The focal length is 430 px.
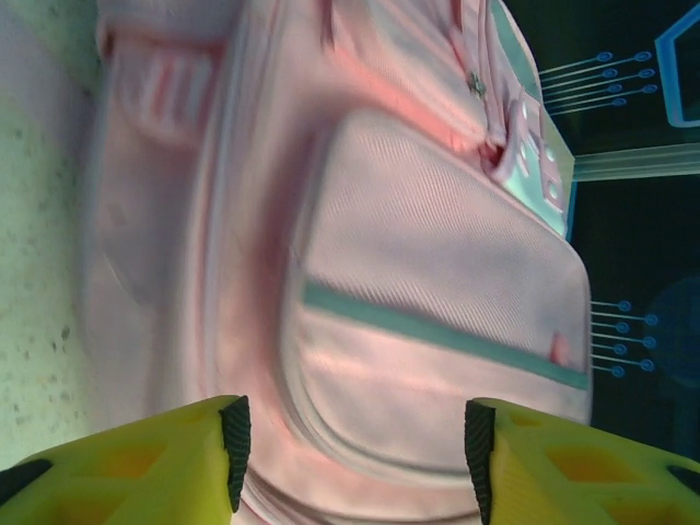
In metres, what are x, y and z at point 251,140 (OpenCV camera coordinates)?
(-0.036, -0.044, 0.154)

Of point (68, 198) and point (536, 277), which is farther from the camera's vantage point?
point (536, 277)

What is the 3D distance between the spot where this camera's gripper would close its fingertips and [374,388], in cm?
8.0

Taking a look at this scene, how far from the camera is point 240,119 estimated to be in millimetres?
152

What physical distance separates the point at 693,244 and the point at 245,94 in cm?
79.0

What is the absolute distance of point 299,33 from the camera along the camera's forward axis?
167mm

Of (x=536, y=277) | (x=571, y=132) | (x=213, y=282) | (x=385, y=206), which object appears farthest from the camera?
(x=571, y=132)

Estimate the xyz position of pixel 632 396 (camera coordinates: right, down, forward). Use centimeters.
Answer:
(45.6, 21.7, 67.9)

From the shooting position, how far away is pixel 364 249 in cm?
17.2

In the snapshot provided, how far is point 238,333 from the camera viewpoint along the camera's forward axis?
14.9 centimetres

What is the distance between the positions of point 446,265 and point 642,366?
2.161ft

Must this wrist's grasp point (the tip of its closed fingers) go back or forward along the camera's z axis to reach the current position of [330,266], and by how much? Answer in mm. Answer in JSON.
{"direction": "forward", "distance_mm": 65}

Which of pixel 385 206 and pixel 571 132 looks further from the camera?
pixel 571 132

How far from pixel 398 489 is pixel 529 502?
0.470ft

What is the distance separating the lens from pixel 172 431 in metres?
0.073

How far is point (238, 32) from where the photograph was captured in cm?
15.3

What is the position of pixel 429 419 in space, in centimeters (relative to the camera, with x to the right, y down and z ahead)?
(3.5, 7.0, 18.9)

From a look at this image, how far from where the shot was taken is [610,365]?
2.322 ft

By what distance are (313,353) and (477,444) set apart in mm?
78

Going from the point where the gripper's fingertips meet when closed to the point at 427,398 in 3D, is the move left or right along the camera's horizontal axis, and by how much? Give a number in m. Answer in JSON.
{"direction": "right", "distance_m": 0.033}

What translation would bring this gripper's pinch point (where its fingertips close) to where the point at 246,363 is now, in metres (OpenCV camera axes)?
(-0.038, 0.002, 0.056)

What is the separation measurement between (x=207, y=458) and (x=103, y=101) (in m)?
0.173

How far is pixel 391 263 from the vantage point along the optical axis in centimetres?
18.1

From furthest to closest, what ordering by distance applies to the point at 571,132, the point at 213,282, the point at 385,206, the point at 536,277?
the point at 571,132 → the point at 536,277 → the point at 385,206 → the point at 213,282

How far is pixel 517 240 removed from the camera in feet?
0.809

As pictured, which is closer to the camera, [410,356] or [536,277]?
[410,356]

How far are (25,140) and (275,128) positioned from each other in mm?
104
